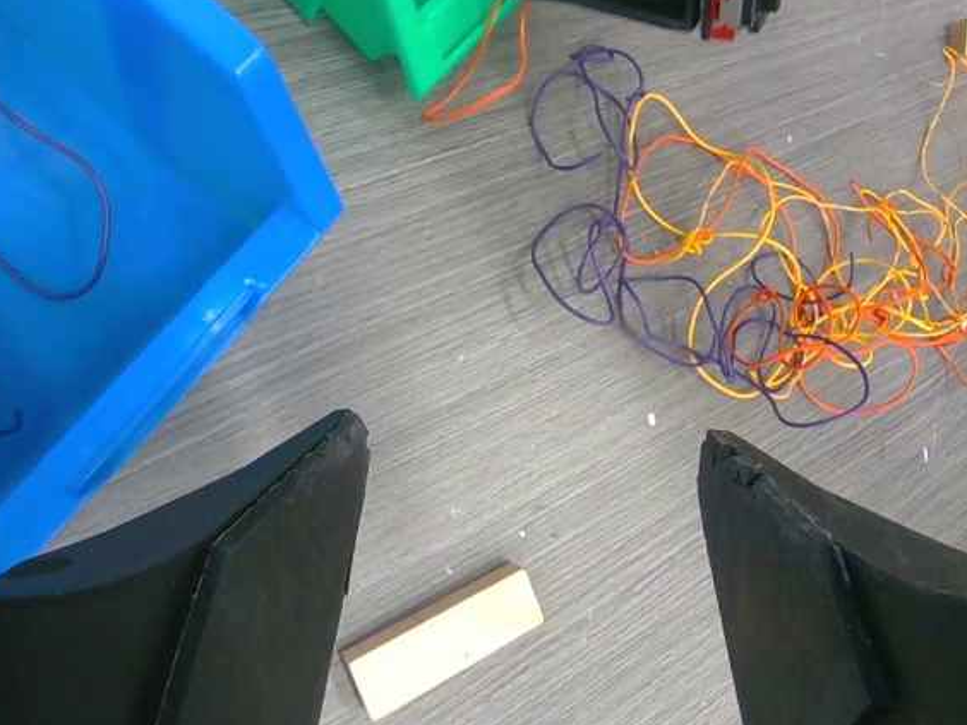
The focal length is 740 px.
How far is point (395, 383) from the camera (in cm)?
29.4
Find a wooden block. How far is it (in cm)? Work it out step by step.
Pixel: (477, 621)
Edges: (357, 686), (533, 592)
Apparent size = sqrt((533 - 357)**2 + (686 - 592)**2) = 200 px
Physical size ~ 7.4 cm
Distance from the camera = focal length * physical size / apparent size = 740 * 7.4 / 200 = 27.4 cm
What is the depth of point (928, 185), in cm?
44.0
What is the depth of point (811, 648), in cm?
8.7
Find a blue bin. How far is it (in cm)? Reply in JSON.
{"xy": [114, 55], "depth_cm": 20.5}
